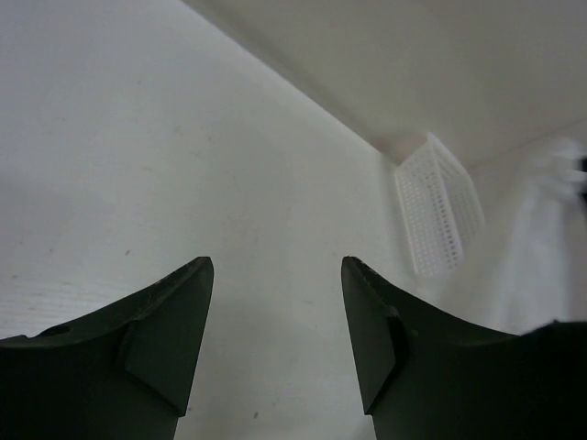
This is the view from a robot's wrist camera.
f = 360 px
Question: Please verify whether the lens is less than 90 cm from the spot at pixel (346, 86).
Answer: yes

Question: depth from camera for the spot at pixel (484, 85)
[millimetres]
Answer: 649 mm.

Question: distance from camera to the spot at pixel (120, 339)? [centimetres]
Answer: Its depth is about 7.2 cm.

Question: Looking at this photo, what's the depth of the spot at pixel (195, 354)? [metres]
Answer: Roughly 0.127 m.

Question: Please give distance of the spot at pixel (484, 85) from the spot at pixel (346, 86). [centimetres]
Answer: About 25.5 cm, straight-line.

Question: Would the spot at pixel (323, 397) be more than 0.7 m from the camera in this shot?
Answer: no

